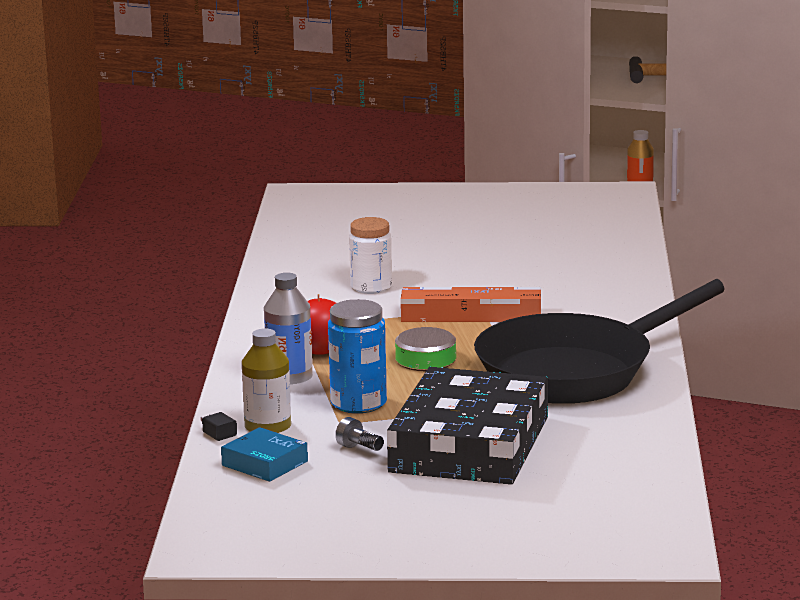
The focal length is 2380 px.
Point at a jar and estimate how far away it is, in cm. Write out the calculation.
Pixel: (370, 255)
Edge pixels: (370, 217), (370, 293)
Span in pixels = 293 - 217 = 76 px
True span ≈ 11.4 cm
Distance from the camera = focal length × true span / span in pixels = 2380 × 11.4 / 76 = 357.0 cm
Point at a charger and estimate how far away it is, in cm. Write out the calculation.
Pixel: (219, 426)
Edge pixels: (203, 430), (236, 422)
Span in pixels = √((236 - 203)² + (430 - 422)²) = 34 px
True span ≈ 4.6 cm
Distance from the camera = focal length × true span / span in pixels = 2380 × 4.6 / 34 = 322.0 cm
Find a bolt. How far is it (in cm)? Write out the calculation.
Pixel: (356, 435)
Edge pixels: (337, 426), (381, 448)
Span in pixels = √((381 - 337)² + (448 - 426)²) = 49 px
True span ≈ 6.6 cm
Distance from the camera = focal length × true span / span in pixels = 2380 × 6.6 / 49 = 320.6 cm
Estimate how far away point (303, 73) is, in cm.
689.1
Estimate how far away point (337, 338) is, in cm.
312.5
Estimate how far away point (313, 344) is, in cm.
331.8
